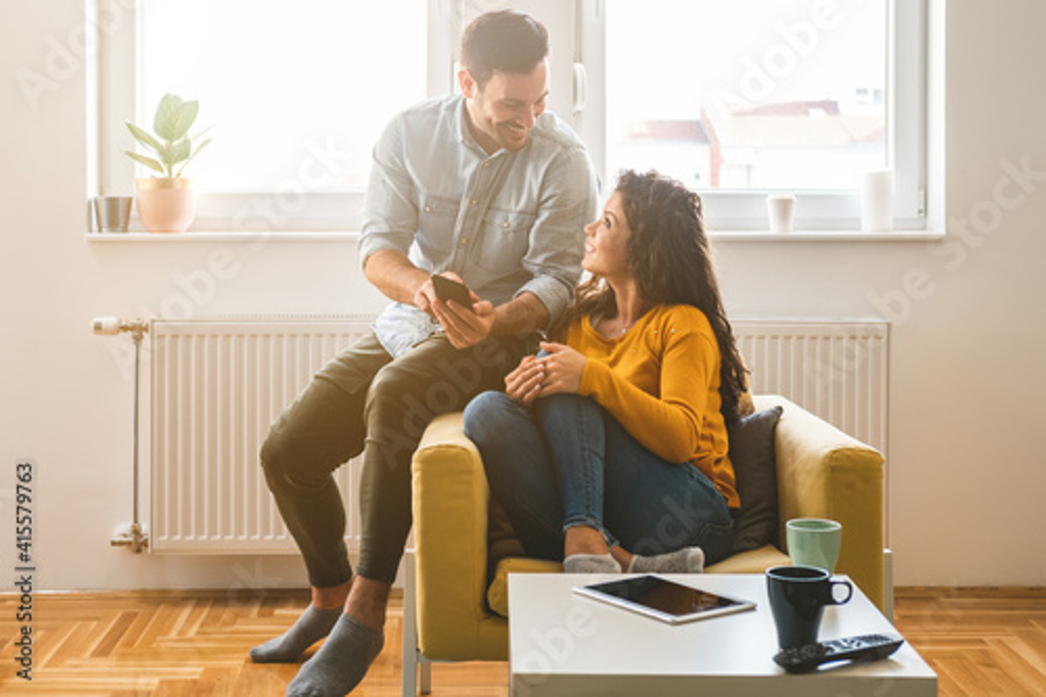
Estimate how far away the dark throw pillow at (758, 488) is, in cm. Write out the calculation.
Endpoints: (756, 411), (751, 550)
Physical size: about 25.1 cm
Apparent size = sqrt((756 - 751)^2 + (550 - 411)^2) = 139 px
Focal length: about 1240 px
Distance = focal length * physical size / apparent size = 1240 * 25.1 / 139 = 223.9 cm
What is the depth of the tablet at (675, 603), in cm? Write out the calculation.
Endpoints: (573, 589), (755, 608)
Physical size: about 23.2 cm
Apparent size = sqrt((755 - 573)^2 + (608 - 589)^2) = 183 px
Distance = focal length * physical size / apparent size = 1240 * 23.2 / 183 = 157.2 cm
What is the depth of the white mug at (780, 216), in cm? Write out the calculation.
Endpoints: (780, 194), (780, 234)
Physical size: about 10.1 cm
Apparent size = 234 - 194 = 40 px
Distance = focal length * physical size / apparent size = 1240 * 10.1 / 40 = 313.1 cm
